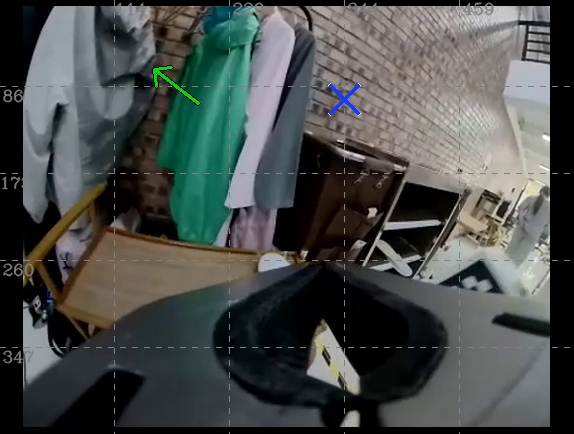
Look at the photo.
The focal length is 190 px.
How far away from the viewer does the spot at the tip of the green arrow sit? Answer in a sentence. The depth of the spot at the tip of the green arrow is 22 inches.
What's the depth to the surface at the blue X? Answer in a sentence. The distance from the camera to the surface at the blue X is 35 inches.
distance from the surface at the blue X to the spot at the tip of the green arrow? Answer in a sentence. The surface at the blue X and the spot at the tip of the green arrow sit about 37 inches from each other.
